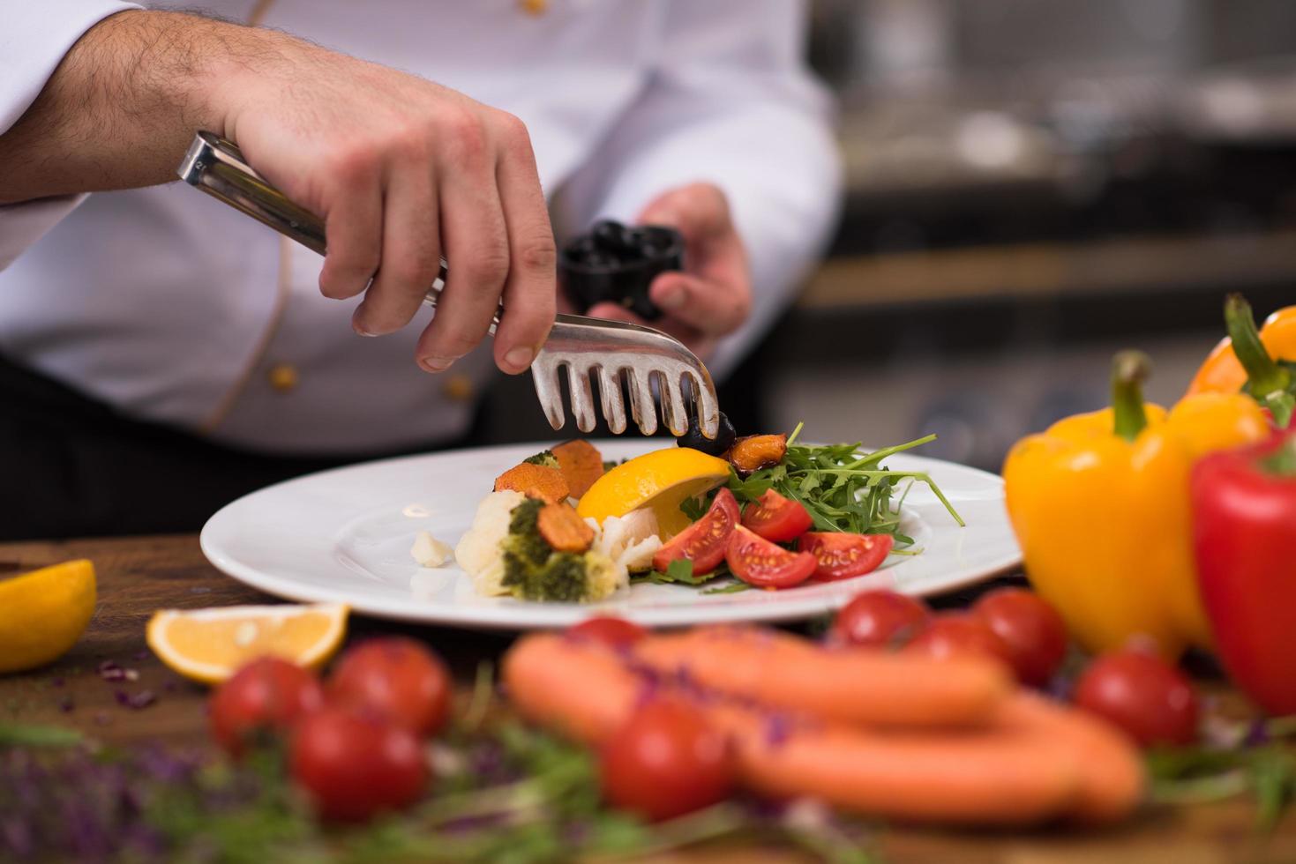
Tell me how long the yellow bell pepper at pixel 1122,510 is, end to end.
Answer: Around 9.6 cm
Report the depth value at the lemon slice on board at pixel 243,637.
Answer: Around 65.9 cm
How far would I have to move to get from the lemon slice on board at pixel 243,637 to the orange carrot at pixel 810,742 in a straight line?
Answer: Around 21.1 cm
